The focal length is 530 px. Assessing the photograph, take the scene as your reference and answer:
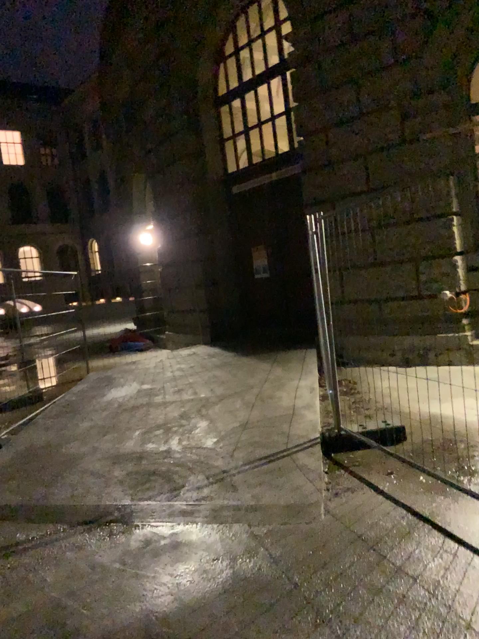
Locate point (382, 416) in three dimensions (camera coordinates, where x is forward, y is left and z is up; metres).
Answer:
(3.81, -1.03, -0.75)

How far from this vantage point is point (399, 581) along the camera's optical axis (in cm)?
245

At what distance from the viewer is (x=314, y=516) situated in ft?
10.5

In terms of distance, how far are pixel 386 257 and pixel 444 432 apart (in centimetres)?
116

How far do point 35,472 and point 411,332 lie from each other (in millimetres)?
3219

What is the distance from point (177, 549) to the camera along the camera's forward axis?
9.73 feet

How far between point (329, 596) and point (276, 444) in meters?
2.06

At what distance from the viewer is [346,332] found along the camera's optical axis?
4.22m

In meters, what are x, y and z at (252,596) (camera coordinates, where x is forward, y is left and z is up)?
(2.44, -0.06, -1.30)

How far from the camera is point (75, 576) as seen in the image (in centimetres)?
278

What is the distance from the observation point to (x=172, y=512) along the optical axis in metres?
3.45

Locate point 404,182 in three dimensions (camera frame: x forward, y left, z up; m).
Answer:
(3.23, -1.01, 0.79)

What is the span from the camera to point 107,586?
2654mm

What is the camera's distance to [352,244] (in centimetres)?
399

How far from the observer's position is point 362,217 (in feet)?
12.5

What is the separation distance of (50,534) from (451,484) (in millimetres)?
2465

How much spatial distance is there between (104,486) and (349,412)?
6.65ft

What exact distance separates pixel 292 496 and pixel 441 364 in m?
1.29
